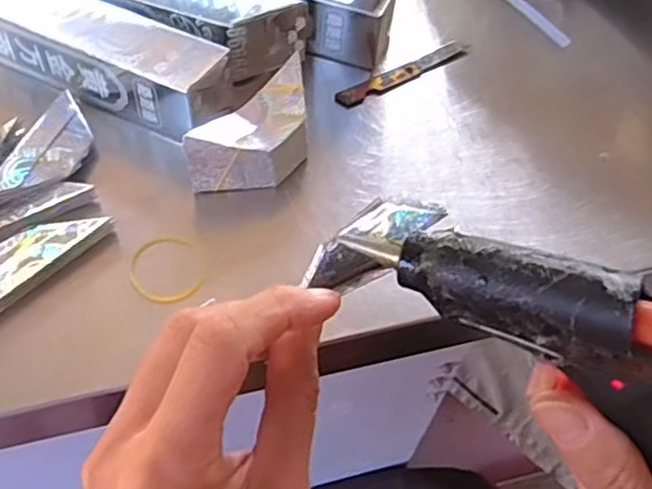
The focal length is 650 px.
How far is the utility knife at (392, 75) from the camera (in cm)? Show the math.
Edges: (336, 104), (464, 47)
Actual size parallel to the image plane ≈ 8.9 cm
Size in pixels = √((464 − 336)² + (104 − 47)²) = 140 px
Depth = focal length × actual size ÷ size in pixels = 650 × 8.9 ÷ 140 = 41.3 cm
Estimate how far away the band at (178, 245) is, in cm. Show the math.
Edges: (128, 270), (204, 270)
Actual size parallel to the image plane ≈ 3.6 cm
Size in pixels = 204 − 128 = 76 px
Depth = focal length × actual size ÷ size in pixels = 650 × 3.6 ÷ 76 = 30.8 cm
